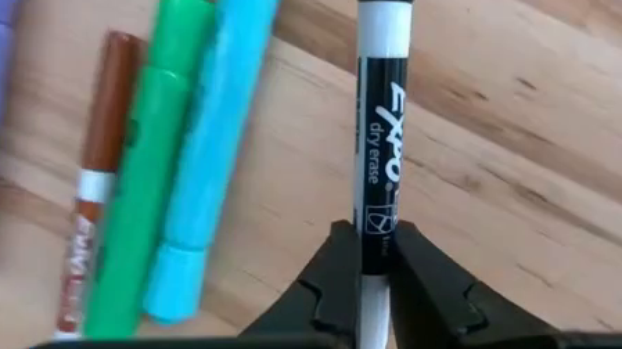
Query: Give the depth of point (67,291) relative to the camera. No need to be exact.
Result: Around 16cm.
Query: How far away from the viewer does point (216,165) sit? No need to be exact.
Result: Around 14cm.
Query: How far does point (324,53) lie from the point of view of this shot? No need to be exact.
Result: Around 15cm.
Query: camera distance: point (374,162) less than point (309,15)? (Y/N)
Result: Y.
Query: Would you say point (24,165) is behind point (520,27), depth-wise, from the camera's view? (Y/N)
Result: Y.
